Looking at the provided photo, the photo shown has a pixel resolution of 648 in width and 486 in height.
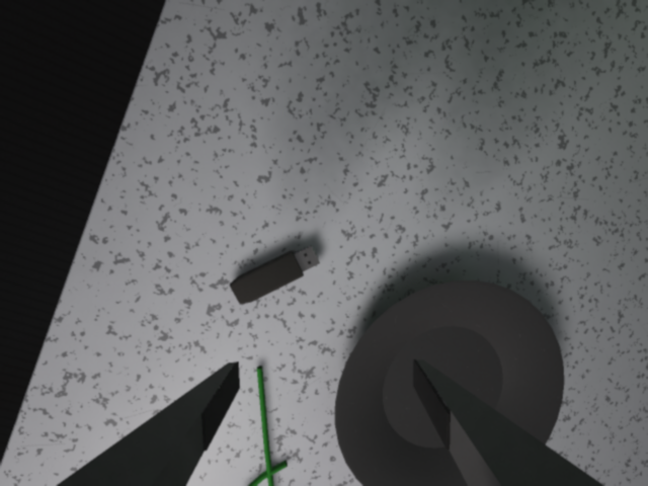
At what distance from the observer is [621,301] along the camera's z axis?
0.19 m

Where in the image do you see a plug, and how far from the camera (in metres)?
[273,274], 0.143 metres

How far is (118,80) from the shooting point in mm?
776

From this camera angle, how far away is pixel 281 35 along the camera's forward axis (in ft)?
0.45

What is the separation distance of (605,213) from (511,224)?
0.250ft

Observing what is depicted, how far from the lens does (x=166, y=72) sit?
133 mm

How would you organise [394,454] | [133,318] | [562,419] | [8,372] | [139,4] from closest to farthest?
[133,318] < [394,454] < [562,419] < [139,4] < [8,372]

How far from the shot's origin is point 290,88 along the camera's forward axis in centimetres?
14.2

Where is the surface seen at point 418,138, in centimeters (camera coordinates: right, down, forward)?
(6.0, -6.6, 15.4)

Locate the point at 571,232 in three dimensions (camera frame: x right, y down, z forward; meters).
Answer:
(0.177, -0.008, 0.175)

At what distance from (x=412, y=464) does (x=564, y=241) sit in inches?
7.42

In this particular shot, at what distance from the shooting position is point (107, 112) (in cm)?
78.1

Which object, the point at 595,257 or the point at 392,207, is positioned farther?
the point at 595,257

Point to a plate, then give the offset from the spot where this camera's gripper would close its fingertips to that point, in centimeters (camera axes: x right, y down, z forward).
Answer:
(463, 347), offset (9.5, 1.9, 6.8)

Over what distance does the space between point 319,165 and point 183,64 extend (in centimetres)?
9.0

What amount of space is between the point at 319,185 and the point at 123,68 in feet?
3.37

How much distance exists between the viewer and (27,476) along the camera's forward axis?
14.4 cm

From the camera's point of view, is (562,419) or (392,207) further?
(562,419)

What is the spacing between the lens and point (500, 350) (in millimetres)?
171
